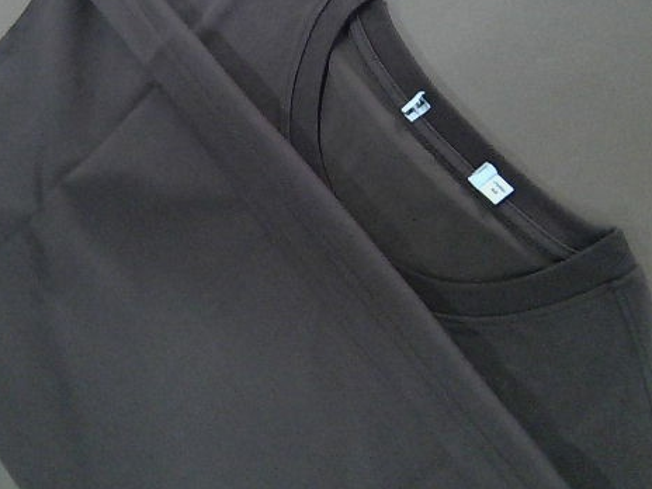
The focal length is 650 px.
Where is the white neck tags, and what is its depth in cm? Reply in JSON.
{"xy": [484, 183], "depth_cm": 31.7}
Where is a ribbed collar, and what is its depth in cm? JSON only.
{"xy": [363, 20], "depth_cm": 34.2}
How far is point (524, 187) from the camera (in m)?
0.31
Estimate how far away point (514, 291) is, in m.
0.31
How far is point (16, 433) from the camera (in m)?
0.43
